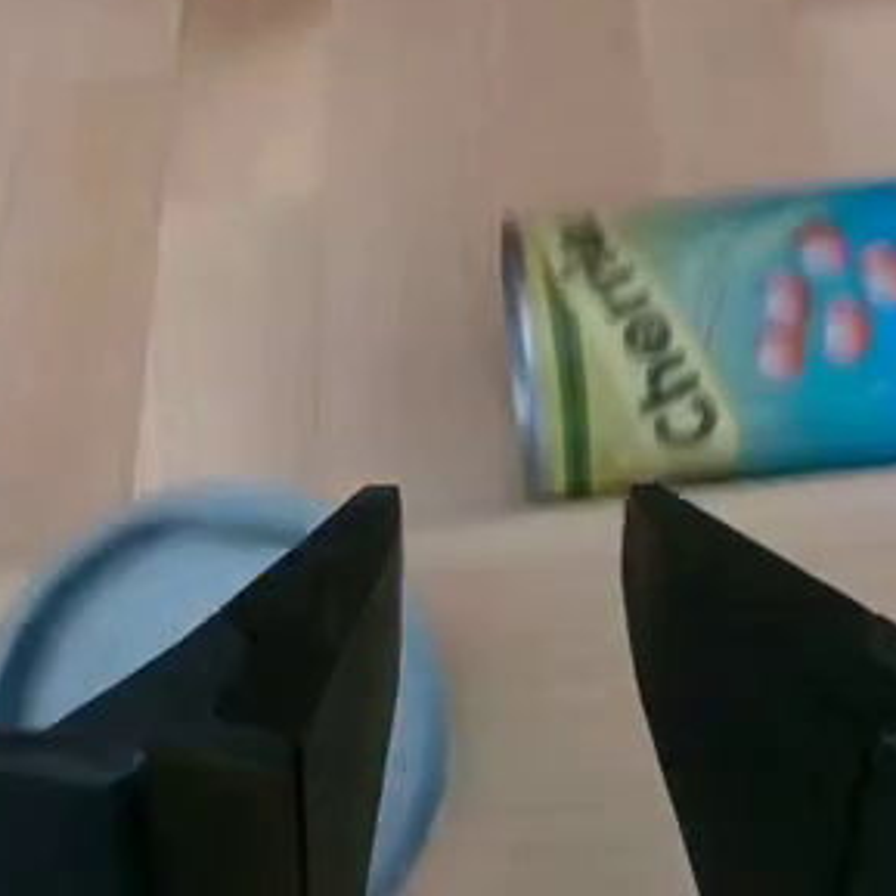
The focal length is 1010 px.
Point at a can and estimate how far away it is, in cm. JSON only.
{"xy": [789, 333], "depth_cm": 18.9}
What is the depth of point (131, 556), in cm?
15.1
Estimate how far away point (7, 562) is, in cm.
24.7
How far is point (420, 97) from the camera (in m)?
0.30
